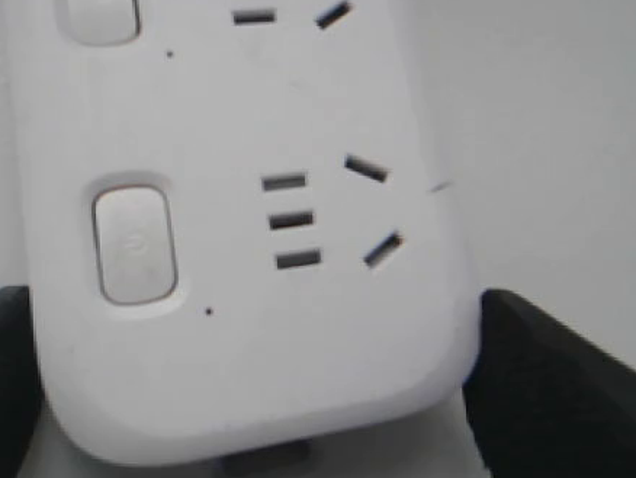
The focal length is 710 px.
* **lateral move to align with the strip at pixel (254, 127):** Left: 1 mm
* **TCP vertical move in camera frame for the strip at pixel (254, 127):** Up
